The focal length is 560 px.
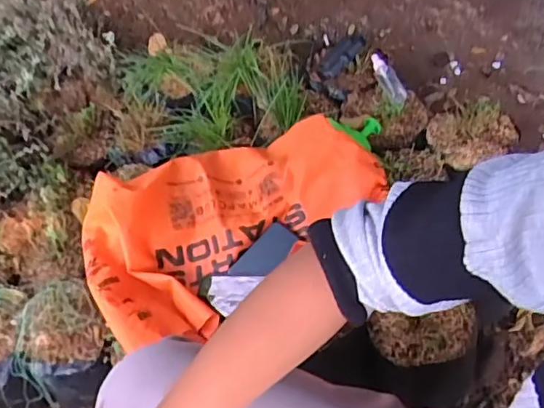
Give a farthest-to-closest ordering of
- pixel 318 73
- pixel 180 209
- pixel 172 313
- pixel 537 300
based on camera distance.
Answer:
1. pixel 318 73
2. pixel 180 209
3. pixel 172 313
4. pixel 537 300

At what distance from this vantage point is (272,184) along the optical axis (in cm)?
84.3

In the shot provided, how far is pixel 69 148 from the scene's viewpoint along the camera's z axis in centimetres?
108.7

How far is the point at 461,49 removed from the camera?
125.3 centimetres

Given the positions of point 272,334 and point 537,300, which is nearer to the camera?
point 537,300

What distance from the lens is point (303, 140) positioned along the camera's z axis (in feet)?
2.743

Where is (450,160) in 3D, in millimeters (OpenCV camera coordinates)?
(278, -68, 863)

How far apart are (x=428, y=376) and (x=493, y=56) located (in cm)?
77.4

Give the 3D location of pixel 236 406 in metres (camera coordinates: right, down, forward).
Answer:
(-0.022, 0.129, 0.363)

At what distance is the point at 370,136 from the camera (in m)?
0.932

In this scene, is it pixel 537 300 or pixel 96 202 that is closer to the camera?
pixel 537 300

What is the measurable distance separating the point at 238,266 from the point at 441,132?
38.9 cm

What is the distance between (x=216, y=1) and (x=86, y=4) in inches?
12.65

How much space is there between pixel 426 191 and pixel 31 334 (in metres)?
0.650

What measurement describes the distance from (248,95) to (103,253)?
16.20 inches

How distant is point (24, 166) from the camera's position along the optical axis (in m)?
1.032

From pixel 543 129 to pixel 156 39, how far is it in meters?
0.779

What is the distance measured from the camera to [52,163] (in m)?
1.031

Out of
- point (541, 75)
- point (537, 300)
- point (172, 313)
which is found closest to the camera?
point (537, 300)

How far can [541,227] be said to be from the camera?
28.5cm

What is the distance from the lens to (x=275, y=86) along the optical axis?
0.956 metres

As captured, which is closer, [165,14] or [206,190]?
[206,190]

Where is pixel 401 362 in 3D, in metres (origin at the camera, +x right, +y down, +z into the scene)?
(0.165, 0.202, 0.711)
